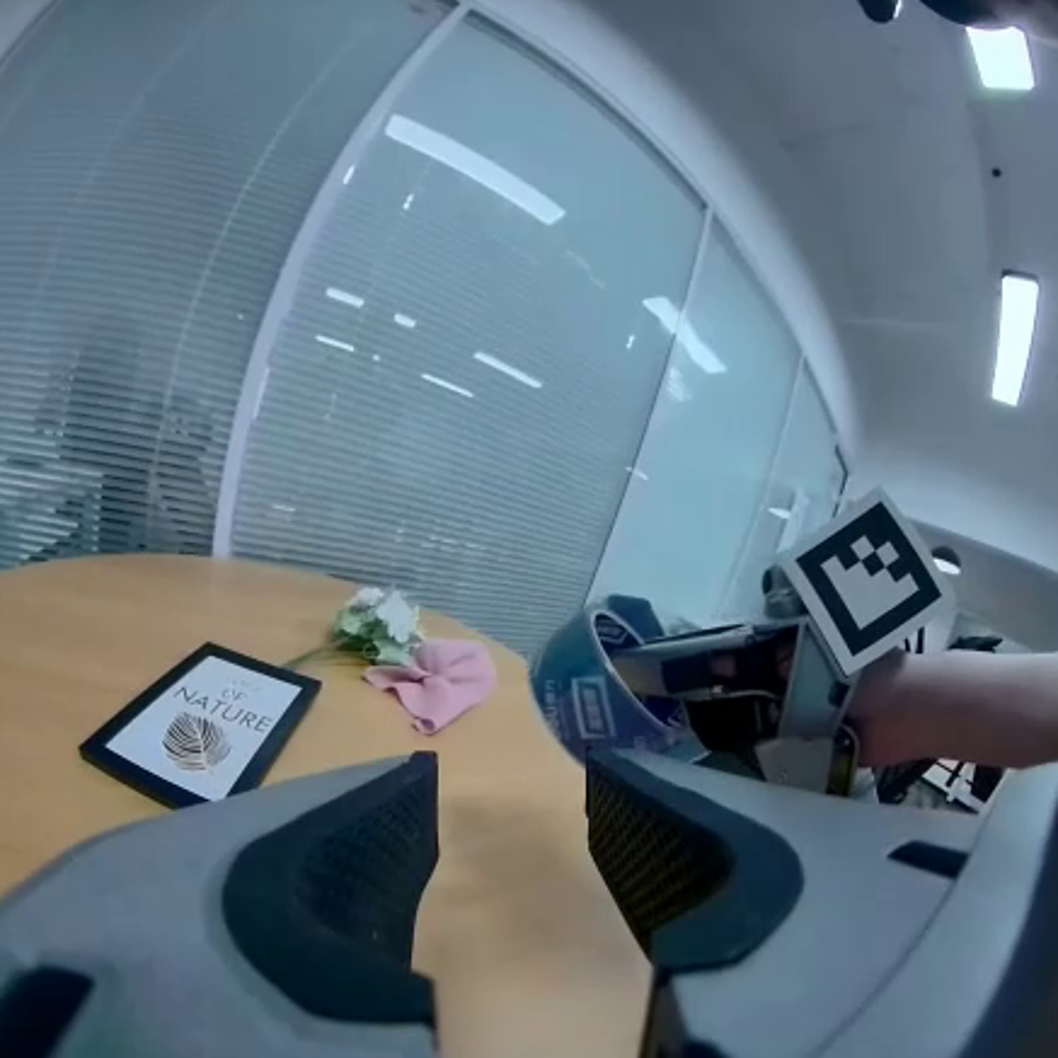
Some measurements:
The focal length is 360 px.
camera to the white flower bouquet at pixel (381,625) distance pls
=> Looks like 0.489 metres.
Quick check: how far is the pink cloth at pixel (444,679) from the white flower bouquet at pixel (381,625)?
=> My estimate is 0.114 metres.
